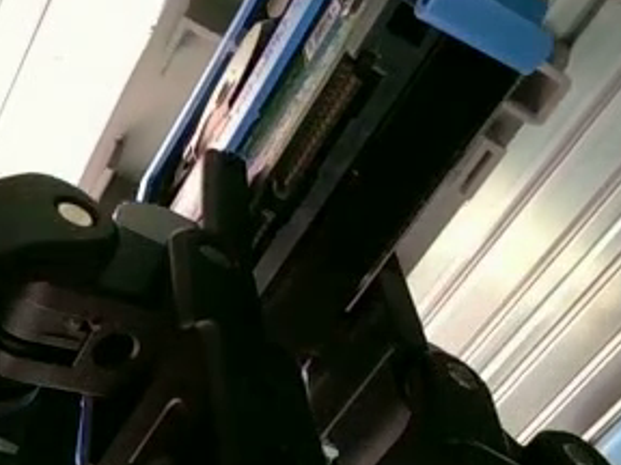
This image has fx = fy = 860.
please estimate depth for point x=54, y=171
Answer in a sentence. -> The depth of point x=54, y=171 is 51.2 centimetres.
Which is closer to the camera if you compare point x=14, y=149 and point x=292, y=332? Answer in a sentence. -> Comparing how far point x=14, y=149 and point x=292, y=332 are from the camera, the nearer is point x=292, y=332.
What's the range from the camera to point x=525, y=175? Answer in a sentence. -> From where the picture was taken, point x=525, y=175 is about 52.8 centimetres away.
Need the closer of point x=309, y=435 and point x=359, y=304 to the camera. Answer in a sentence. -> In the comparison between point x=309, y=435 and point x=359, y=304, the closer to the camera is point x=309, y=435.
